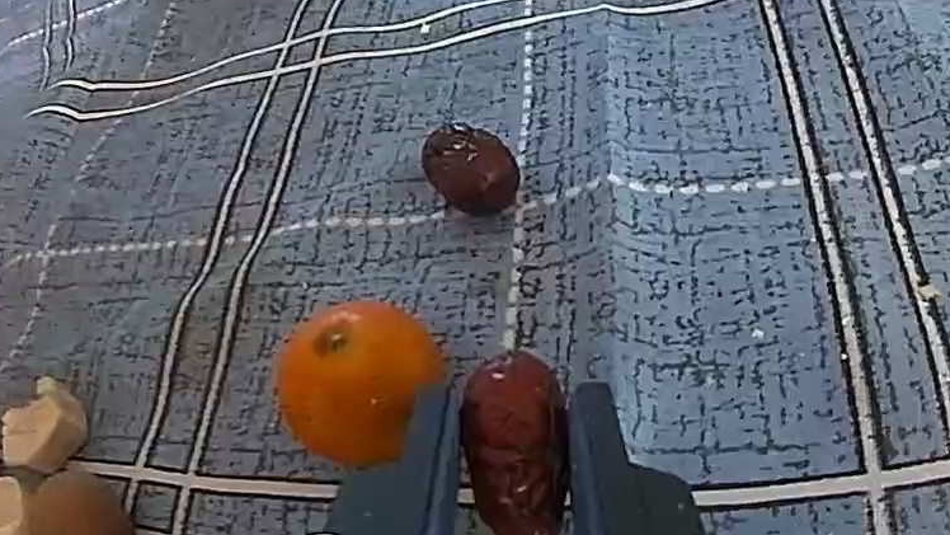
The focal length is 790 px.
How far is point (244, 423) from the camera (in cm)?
15.9
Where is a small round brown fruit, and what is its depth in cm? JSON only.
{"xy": [469, 165], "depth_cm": 17.3}
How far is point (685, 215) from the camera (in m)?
0.162
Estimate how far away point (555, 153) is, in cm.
18.4
